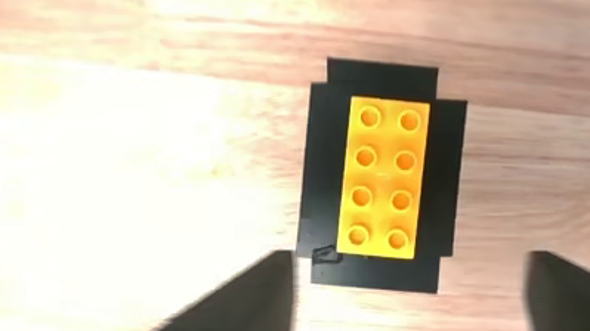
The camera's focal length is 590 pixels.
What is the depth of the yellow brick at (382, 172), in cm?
24.4
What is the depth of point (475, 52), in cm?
25.9
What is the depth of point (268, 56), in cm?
25.9
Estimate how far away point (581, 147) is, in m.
0.263
